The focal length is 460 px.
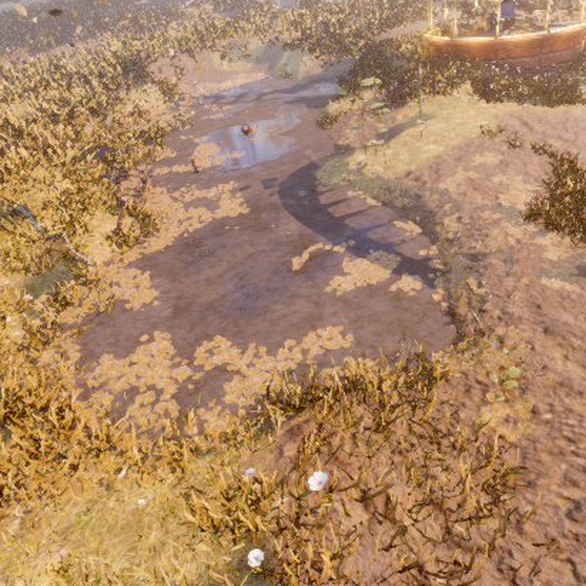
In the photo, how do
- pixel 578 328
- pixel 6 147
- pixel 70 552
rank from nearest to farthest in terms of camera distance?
pixel 70 552 → pixel 578 328 → pixel 6 147

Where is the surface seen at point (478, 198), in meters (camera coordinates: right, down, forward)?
(4.33, -2.20, 10.17)

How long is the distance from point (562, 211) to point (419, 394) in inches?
209

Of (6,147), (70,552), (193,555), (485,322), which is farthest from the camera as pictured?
(6,147)

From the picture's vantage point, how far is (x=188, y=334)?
29.2 feet

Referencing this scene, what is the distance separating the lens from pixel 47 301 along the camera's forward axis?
34.1ft

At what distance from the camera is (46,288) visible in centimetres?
1065

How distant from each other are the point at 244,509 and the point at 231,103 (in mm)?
22020

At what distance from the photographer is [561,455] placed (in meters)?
5.32

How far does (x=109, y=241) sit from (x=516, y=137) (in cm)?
1143

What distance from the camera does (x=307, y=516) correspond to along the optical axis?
16.1 feet

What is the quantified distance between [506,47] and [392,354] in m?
17.7

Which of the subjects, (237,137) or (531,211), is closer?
(531,211)

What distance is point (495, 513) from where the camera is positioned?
16.3 feet

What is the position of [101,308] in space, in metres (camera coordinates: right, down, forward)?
(-4.02, 0.29, 10.10)

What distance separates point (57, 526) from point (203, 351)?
3.29m

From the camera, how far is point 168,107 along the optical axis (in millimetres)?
24009

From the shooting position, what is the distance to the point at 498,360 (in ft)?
22.1

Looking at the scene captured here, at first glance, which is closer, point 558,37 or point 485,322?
point 485,322

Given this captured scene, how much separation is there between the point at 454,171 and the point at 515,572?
947 centimetres

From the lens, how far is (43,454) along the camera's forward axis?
6865 millimetres

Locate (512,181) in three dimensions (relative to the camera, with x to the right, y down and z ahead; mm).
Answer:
(5344, -2714, 10532)

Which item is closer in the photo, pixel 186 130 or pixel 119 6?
pixel 186 130
